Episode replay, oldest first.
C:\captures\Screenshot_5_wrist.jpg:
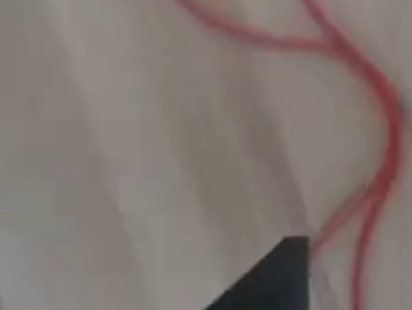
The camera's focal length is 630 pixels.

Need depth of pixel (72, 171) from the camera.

Approximately 0.167 metres

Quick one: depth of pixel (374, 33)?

Approximately 0.140 metres

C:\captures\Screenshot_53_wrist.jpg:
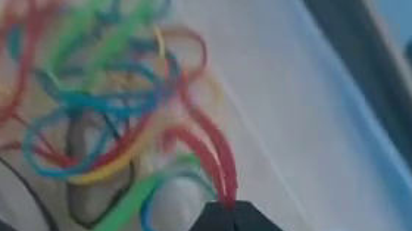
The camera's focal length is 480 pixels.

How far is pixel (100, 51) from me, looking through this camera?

Approximately 0.212 metres

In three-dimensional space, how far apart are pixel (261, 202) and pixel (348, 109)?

Approximately 0.058 metres

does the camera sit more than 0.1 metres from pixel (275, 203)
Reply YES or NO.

YES

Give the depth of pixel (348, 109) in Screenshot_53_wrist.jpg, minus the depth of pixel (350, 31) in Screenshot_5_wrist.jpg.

0.081 metres

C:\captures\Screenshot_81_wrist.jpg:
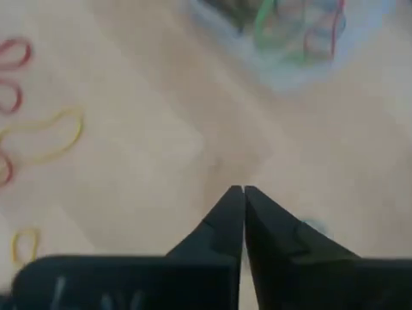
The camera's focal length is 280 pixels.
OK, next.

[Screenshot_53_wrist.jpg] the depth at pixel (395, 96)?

Approximately 0.224 metres

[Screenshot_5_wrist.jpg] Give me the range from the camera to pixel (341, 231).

Approximately 0.151 metres

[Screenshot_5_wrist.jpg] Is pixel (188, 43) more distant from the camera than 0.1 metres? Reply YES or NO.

YES

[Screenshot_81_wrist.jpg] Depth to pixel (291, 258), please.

Approximately 0.061 metres

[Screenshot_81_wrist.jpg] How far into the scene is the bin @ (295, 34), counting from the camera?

Approximately 0.257 metres

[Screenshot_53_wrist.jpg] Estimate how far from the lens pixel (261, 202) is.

Approximately 0.209 metres

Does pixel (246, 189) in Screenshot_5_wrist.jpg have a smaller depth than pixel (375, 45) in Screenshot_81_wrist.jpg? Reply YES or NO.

YES

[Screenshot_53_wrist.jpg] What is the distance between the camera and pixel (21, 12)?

Approximately 0.214 metres

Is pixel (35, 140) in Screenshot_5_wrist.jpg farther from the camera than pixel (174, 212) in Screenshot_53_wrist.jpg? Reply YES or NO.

NO

